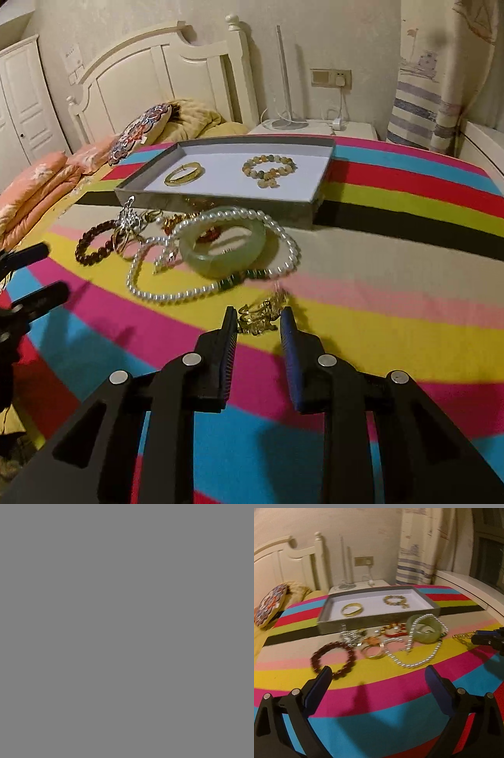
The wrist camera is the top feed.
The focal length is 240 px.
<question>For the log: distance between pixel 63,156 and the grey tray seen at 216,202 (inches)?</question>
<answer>53 inches</answer>
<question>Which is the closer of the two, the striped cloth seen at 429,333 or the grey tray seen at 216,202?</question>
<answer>the striped cloth</answer>
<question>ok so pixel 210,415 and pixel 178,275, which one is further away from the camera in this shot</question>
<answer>pixel 178,275</answer>
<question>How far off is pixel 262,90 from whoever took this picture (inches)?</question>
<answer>36 inches</answer>
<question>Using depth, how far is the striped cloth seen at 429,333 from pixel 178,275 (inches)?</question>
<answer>8 inches</answer>
